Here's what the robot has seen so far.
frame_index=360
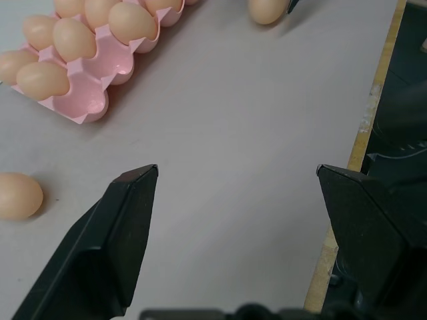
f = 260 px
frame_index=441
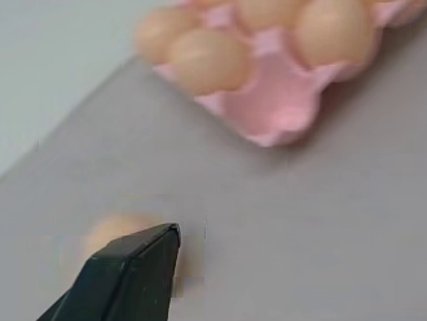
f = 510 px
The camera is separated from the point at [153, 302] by 8.4 centimeters.
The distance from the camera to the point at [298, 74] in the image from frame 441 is 26.1 centimeters.
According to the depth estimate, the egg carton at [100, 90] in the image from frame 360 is 24.6 centimeters from the camera.
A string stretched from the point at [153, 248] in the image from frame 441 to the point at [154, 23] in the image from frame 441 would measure 23.0 centimeters.
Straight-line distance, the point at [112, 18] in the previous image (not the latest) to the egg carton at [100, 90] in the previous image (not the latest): 6.7 centimeters.
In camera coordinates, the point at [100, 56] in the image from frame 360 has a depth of 25.4 centimeters.
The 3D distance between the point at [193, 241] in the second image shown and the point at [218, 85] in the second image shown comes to 7.9 centimeters.
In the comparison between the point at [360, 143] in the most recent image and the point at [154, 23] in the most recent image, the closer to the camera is the point at [360, 143] in the most recent image.
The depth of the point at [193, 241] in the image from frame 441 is 25.0 centimeters.
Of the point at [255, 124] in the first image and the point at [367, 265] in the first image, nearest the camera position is the point at [367, 265] in the first image.
